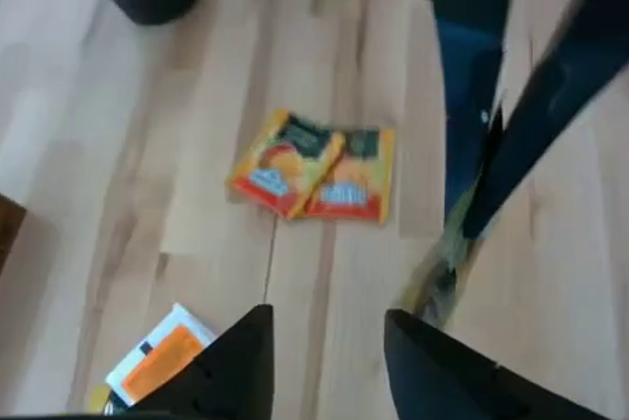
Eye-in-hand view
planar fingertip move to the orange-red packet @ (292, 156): Left: 1.2 centimeters, up: 0.5 centimeters
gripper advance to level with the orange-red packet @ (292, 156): 25.3 centimeters
